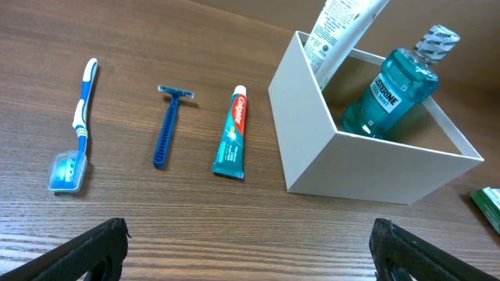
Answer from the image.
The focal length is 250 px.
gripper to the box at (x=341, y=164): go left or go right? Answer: right
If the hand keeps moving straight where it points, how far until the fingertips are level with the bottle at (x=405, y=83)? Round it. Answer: 24 cm
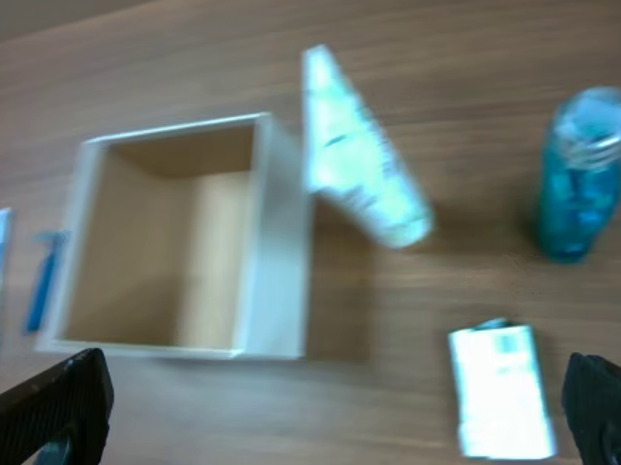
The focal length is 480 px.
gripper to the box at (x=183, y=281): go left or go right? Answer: left
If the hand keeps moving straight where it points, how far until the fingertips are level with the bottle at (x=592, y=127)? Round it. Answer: 14 cm
